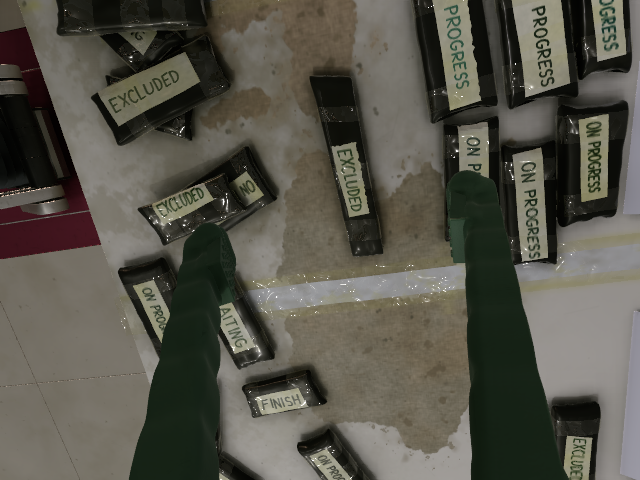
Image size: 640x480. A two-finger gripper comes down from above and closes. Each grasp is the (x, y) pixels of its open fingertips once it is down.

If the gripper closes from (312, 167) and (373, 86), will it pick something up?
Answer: Yes

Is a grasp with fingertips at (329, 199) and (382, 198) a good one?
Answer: Yes

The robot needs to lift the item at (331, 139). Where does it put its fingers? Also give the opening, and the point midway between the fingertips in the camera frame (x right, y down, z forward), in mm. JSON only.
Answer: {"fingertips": [[321, 175], [378, 161]], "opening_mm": 54, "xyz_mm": [28, -66, 355]}

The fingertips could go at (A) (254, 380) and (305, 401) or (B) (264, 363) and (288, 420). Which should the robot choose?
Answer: B

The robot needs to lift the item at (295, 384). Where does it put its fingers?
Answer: [[274, 368], [293, 412]]

